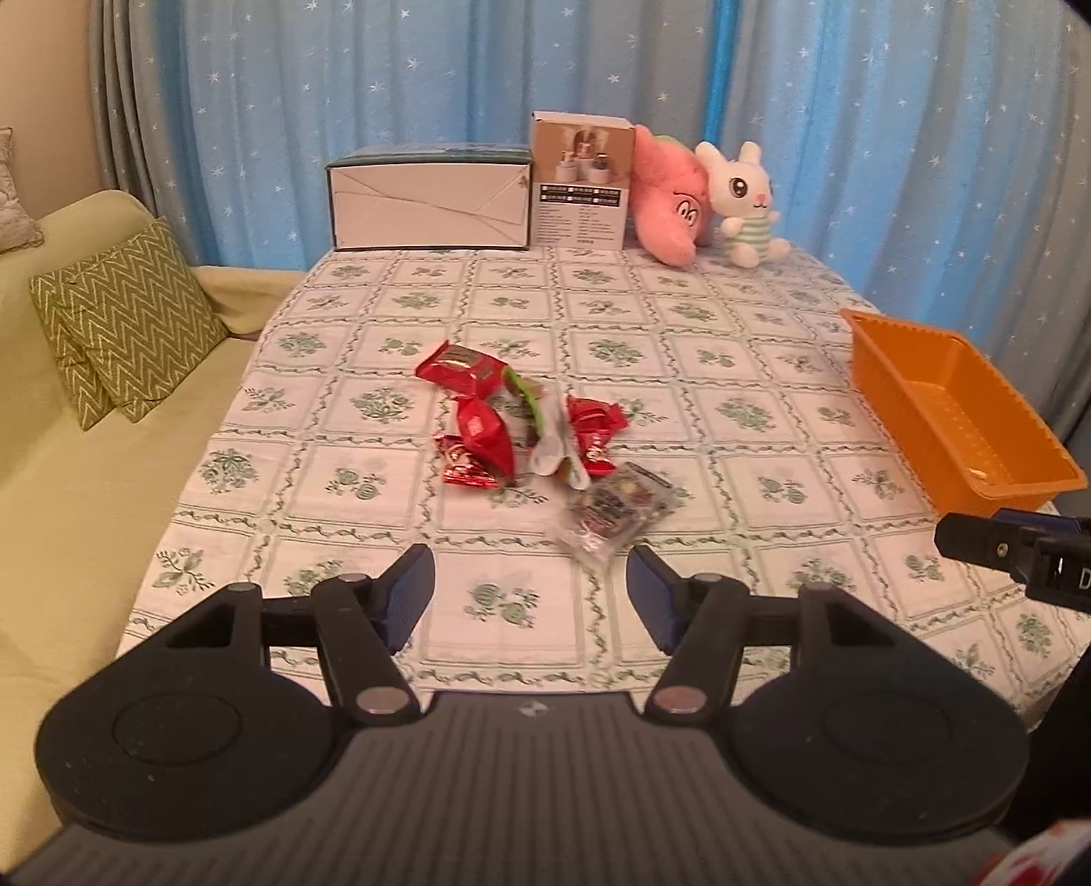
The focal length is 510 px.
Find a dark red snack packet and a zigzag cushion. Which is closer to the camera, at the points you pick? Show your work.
Dark red snack packet: pixel (464, 370), depth ≈ 39.0 cm
Zigzag cushion: pixel (130, 302), depth ≈ 82.7 cm
Comparison: 39.0 < 82.7
Closer: dark red snack packet
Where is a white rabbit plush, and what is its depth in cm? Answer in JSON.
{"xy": [740, 189], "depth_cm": 60.3}
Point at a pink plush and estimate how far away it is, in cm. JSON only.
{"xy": [668, 198], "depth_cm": 64.1}
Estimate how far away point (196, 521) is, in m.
0.285
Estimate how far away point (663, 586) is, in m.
0.103
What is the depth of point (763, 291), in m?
0.610
